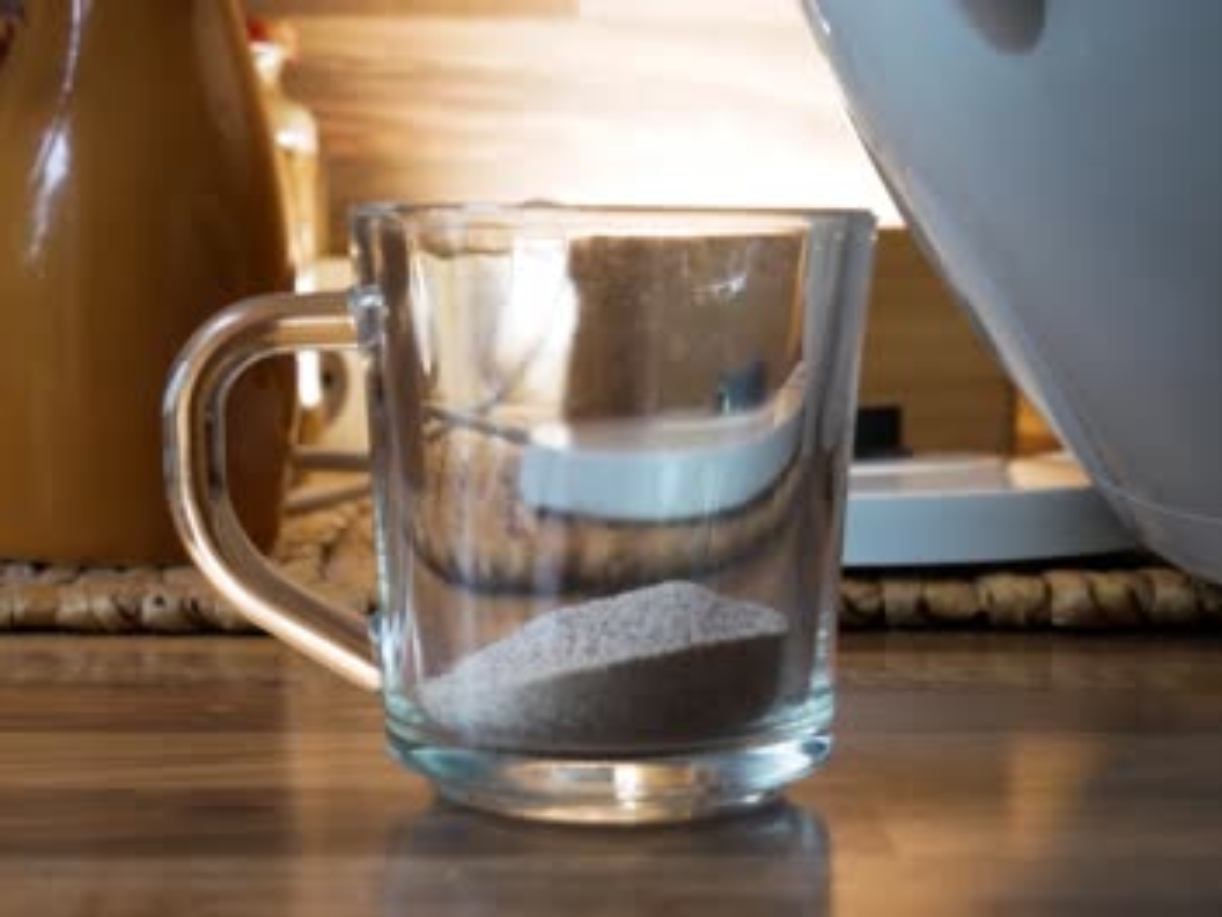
| greater camera distance (the clear glass cup at pixel x=571, y=491, the woven mat at pixel x=355, y=581) | the woven mat |
| longest extent of the mug rim at pixel x=602, y=210 | 80 mm |
| Distance (the woven mat at pixel x=355, y=581, the clear glass cup at pixel x=571, y=491) | 196 mm |
